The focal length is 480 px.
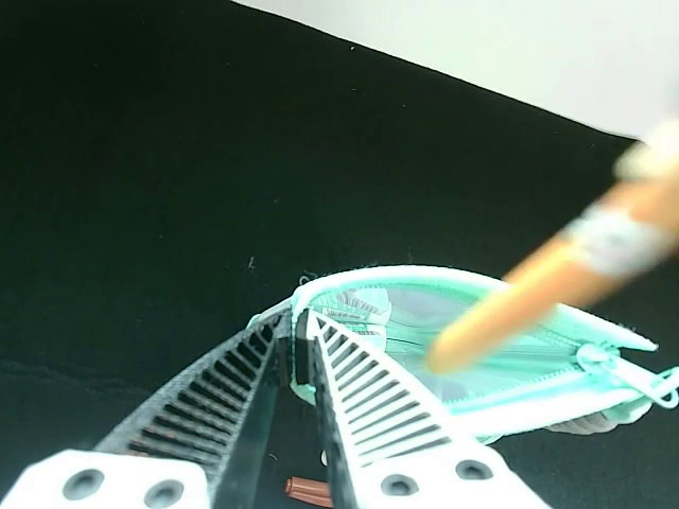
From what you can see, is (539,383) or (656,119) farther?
(656,119)

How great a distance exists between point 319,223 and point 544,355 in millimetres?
155

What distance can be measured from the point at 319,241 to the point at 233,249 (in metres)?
0.052

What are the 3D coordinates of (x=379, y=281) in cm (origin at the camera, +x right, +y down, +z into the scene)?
(1.9, 1.2, 17.9)

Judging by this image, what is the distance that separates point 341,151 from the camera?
11.99 inches

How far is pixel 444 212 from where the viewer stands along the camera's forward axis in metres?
0.317

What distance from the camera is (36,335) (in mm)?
253

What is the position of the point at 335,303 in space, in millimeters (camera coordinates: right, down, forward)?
(3, 20, 173)

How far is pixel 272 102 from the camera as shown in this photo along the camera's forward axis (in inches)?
11.71

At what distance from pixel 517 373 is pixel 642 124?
28.5 centimetres

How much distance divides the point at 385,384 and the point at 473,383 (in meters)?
0.083

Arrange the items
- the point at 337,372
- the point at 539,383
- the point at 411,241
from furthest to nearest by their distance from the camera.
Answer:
the point at 411,241 > the point at 539,383 > the point at 337,372

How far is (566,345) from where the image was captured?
17.6 centimetres

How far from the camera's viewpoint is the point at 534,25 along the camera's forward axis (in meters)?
0.347

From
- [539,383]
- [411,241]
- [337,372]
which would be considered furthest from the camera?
[411,241]

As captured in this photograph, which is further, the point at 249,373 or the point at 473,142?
the point at 473,142

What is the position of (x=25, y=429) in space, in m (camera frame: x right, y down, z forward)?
(-0.153, 0.092, 0.245)

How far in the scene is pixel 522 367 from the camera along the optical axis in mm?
179

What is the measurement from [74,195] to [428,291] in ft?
0.660

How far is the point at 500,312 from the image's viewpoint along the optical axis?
173mm

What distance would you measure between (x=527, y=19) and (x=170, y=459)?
0.371 m

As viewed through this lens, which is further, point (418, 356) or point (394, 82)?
point (394, 82)

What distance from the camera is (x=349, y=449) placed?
8.8cm
